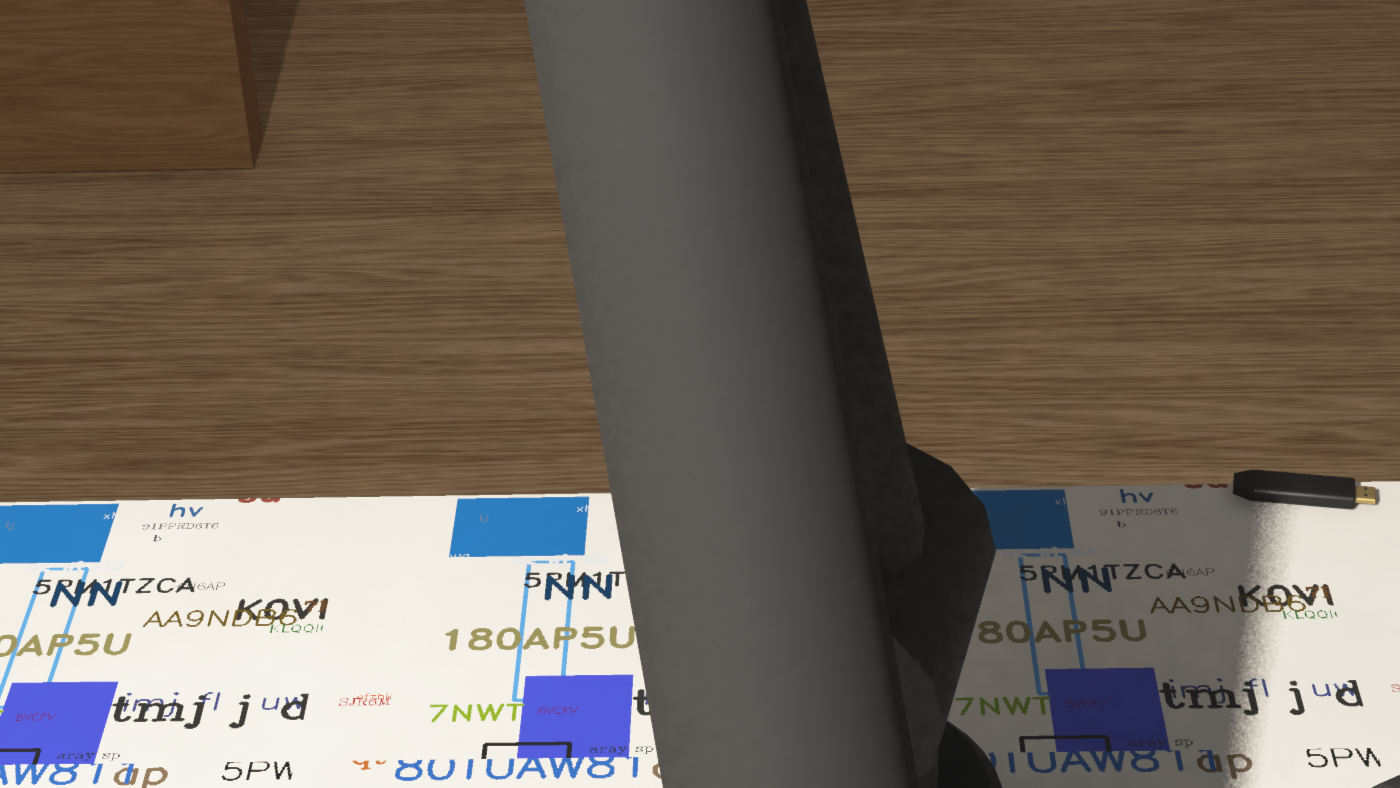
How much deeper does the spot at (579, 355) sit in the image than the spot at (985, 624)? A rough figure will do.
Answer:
1.8 m
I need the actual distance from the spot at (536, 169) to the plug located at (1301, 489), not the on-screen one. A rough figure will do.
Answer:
2.1 m
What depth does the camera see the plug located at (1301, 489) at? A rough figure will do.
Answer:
0.9 m
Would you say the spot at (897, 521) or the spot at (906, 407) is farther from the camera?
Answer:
the spot at (906, 407)
